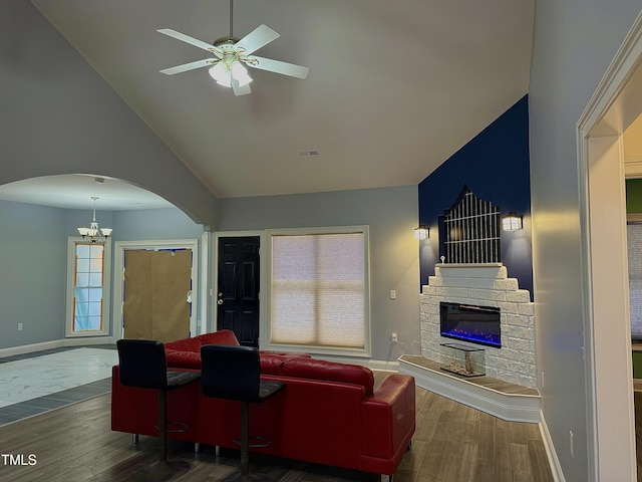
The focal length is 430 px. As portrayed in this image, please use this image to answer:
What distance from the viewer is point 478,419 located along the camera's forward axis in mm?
4316

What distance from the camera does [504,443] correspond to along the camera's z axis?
3.73 meters

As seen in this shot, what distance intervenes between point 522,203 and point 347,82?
231 centimetres

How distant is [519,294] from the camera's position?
4652 mm

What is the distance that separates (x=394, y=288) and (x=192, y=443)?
3562 millimetres

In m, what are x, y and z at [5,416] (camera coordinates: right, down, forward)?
(-3.24, 1.80, 4.46)

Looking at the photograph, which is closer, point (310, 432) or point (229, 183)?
point (310, 432)

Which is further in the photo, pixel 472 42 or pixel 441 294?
pixel 441 294

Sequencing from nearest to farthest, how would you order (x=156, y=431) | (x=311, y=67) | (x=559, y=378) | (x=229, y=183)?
(x=559, y=378)
(x=156, y=431)
(x=311, y=67)
(x=229, y=183)

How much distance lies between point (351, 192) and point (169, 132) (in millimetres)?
2764

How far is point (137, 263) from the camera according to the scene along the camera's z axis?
8.90 metres

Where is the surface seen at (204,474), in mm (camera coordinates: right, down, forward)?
(-862, 1720, 3199)

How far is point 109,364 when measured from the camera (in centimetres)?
699

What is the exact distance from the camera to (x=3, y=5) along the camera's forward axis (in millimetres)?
3875

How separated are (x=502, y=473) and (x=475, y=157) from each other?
11.5 ft

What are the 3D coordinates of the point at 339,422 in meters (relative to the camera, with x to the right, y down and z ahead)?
(0.13, 1.28, 3.06)

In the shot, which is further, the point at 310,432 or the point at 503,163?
the point at 503,163

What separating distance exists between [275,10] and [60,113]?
8.05 feet

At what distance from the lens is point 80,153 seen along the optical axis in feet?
15.5

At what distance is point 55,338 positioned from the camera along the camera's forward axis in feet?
27.8

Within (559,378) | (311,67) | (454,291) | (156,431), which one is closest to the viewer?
(559,378)

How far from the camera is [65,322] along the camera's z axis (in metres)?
8.64

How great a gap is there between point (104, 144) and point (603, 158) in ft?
16.2
